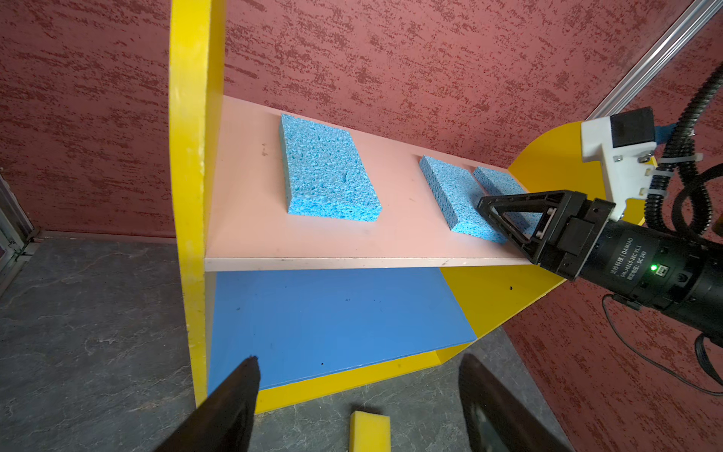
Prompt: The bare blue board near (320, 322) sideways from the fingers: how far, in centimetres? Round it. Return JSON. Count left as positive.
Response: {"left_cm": 6}

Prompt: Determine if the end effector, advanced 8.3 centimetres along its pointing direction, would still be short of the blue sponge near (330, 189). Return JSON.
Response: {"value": true}

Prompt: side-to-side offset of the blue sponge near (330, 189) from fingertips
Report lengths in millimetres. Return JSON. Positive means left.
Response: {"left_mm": 23}

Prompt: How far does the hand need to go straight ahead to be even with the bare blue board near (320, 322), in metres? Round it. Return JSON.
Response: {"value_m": 0.25}

